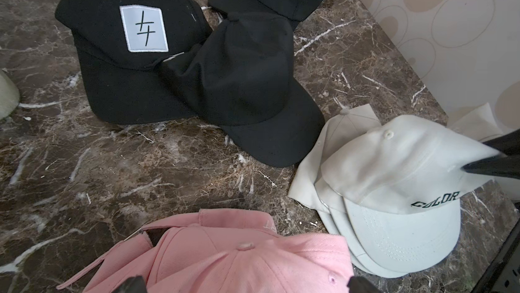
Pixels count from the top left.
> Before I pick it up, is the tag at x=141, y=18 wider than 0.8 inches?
yes
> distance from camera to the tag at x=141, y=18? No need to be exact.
26 centimeters from the camera.
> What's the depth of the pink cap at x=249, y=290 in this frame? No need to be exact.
The depth is 13 centimeters.
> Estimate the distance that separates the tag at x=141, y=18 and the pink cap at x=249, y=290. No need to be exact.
Just about 31 centimeters.
